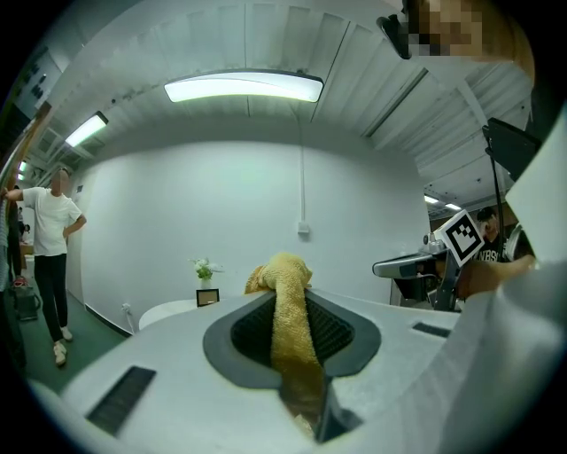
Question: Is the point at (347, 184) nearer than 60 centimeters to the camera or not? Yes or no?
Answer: no

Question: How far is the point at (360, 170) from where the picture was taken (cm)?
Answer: 130.8 centimeters, roughly.

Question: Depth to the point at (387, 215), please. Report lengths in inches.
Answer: Estimated at 50.0 inches.

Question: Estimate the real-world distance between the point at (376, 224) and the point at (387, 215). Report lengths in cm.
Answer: That's roughly 23.2 centimeters.

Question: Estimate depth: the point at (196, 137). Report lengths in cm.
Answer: About 112.1 centimeters from the camera.

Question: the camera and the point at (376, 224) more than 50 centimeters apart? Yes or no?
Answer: yes

